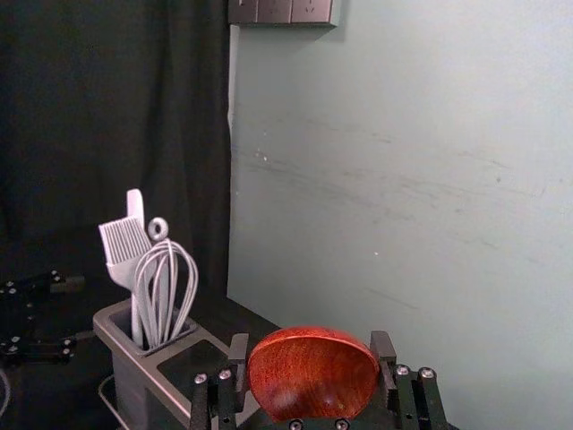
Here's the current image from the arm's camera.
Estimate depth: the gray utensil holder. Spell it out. twenty-four centimetres
